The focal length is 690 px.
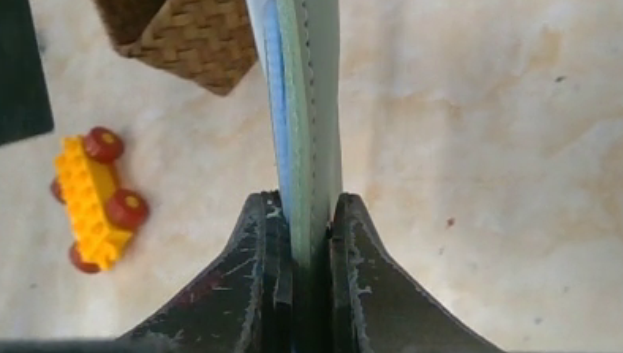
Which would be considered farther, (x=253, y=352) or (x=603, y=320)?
(x=603, y=320)

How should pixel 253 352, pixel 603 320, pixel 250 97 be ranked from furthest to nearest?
pixel 250 97, pixel 603 320, pixel 253 352

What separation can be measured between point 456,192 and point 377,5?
0.396 ft

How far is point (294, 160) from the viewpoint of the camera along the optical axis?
0.109 metres

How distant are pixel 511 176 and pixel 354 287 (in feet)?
0.753

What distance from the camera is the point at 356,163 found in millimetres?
366

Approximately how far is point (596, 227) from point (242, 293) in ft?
0.738

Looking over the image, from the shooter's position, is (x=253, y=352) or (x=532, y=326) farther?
(x=532, y=326)

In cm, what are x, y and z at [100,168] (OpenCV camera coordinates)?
(-15.1, -0.6, 49.8)

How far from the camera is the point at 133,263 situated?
47.7 cm

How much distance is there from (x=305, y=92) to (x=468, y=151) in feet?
0.758

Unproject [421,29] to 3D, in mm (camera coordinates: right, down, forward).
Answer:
(58, -78, 354)

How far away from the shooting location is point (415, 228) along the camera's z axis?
1.098 ft

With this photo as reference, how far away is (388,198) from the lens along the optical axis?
34.8 centimetres

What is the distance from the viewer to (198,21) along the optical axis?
388mm

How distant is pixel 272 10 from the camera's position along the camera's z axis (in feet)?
0.344

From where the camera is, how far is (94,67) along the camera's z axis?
567 mm

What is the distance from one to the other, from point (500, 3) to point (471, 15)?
0.050ft

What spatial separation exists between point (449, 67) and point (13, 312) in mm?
418

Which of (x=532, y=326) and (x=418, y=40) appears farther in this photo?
(x=418, y=40)

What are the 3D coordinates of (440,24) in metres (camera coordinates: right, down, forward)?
(0.067, -0.079, 0.347)

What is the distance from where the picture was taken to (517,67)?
1.029 feet

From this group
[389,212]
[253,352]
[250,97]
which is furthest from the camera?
[250,97]
